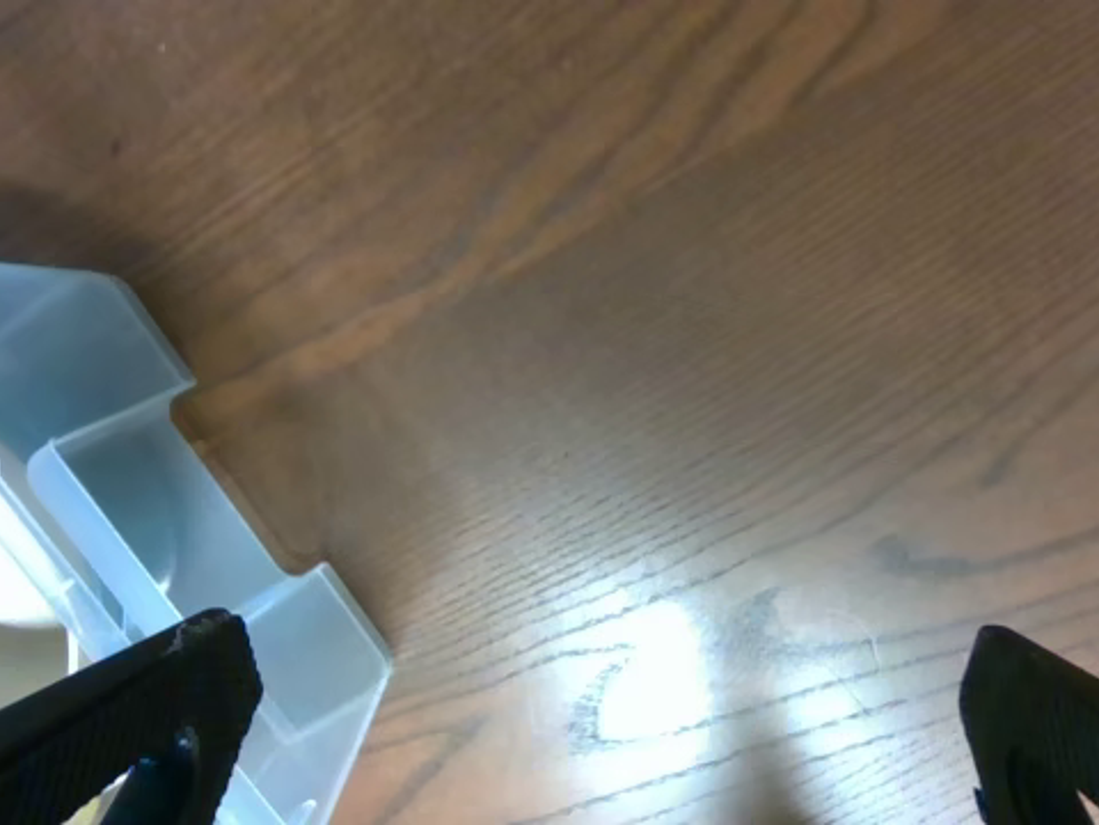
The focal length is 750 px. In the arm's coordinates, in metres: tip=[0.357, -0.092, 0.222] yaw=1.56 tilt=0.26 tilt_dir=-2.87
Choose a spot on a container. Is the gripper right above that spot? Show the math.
Container: at (33, 376)
Where the gripper would land: (640, 392)
Error right in the image ≈ -0.226 m
Error up in the image ≈ 0.014 m
Image right, in the arm's axes = (cos(yaw), sin(yaw)) = (cos(1.56), sin(1.56)) = (0.011, 1.000)
Image up, in the arm's axes = (-sin(yaw), cos(yaw)) = (-1.000, 0.011)
Move = error right * image right + error up * image up = -0.226 * (0.011, 1.000) + 0.014 * (-1.000, 0.011) = (-0.016, -0.226) m
Goal = tip + move = (0.357, -0.092) + (-0.016, -0.226) = (0.341, -0.318) m
Length of the move = sqrt((-0.016)^2 + (-0.226)^2) = 0.227 m
Lined up (within 0.02 m)? 0.227 >= 0.02, so no
